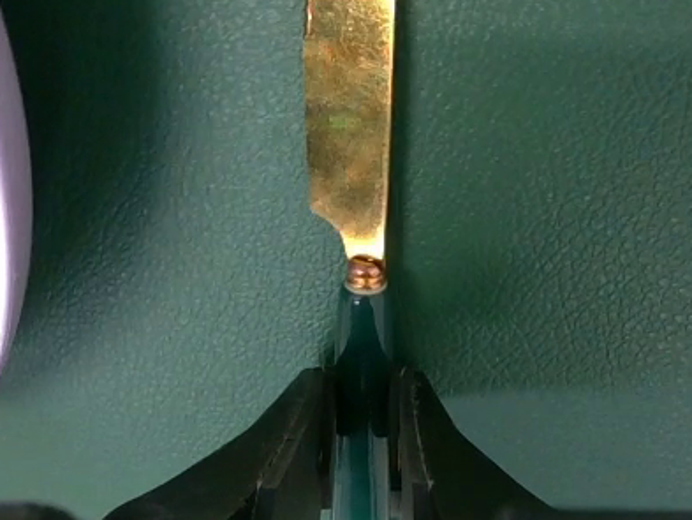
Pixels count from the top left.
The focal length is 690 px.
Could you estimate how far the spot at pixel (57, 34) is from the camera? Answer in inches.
about 5.0 in

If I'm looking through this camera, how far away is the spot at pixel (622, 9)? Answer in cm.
about 10.6 cm

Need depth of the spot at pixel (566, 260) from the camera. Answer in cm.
about 12.8 cm

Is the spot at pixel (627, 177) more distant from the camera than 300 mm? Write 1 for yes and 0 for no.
0

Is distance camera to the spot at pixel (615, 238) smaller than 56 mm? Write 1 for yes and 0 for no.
0

